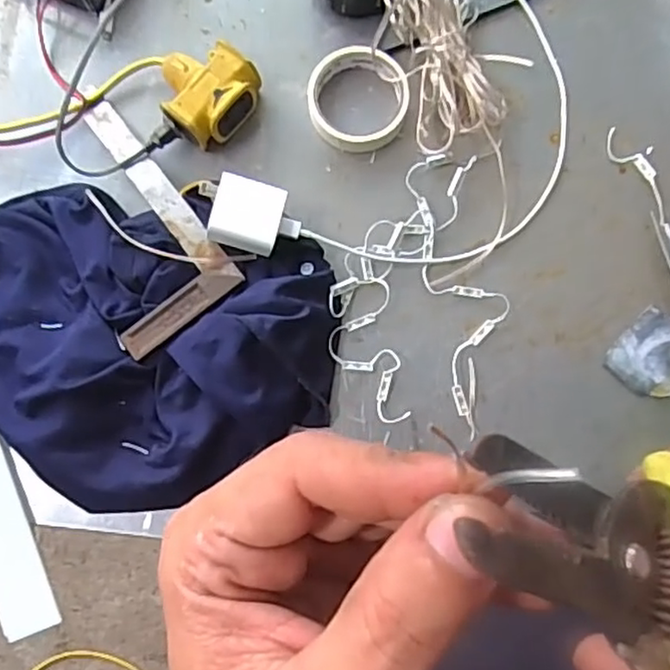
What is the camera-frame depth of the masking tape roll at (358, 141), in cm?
59.1
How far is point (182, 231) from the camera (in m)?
0.57
